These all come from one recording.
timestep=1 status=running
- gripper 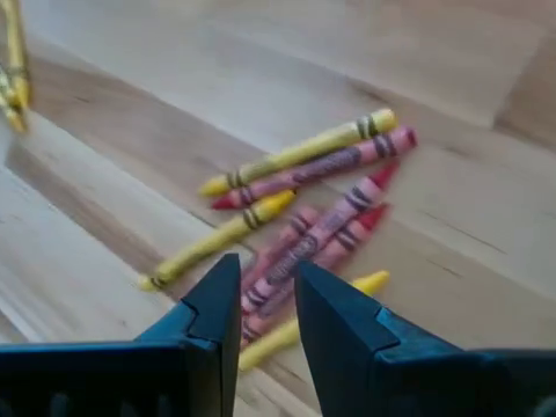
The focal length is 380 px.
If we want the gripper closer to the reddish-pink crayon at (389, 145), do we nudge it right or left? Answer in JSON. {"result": "right"}
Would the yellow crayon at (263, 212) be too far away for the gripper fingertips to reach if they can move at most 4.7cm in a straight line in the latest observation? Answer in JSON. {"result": true}
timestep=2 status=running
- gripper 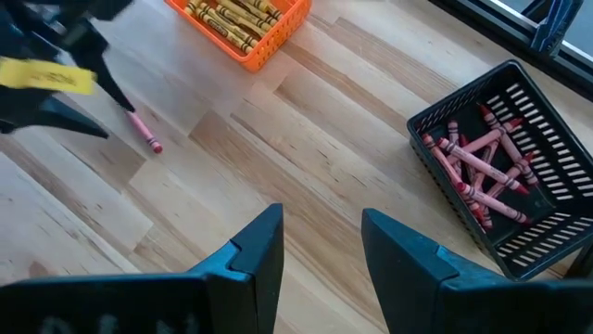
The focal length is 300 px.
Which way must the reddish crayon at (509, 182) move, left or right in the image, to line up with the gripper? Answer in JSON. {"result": "left"}
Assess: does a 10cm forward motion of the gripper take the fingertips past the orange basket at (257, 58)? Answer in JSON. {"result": false}
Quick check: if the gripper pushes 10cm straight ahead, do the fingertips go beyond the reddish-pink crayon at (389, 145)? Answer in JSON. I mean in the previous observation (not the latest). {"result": true}
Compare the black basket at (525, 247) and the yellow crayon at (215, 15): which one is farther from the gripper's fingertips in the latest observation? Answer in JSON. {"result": "yellow crayon"}
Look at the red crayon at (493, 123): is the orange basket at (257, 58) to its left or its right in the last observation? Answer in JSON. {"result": "left"}
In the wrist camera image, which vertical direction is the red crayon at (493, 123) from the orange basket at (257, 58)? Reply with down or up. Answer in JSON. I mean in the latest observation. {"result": "down"}
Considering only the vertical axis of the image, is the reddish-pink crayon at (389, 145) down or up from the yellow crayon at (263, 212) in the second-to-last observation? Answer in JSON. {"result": "up"}
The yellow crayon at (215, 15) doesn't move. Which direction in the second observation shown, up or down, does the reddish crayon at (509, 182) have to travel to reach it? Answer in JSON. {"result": "up"}
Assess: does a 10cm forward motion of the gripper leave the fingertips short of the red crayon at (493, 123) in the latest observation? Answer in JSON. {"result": true}
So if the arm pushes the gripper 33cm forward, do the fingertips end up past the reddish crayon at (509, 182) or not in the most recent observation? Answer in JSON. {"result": true}
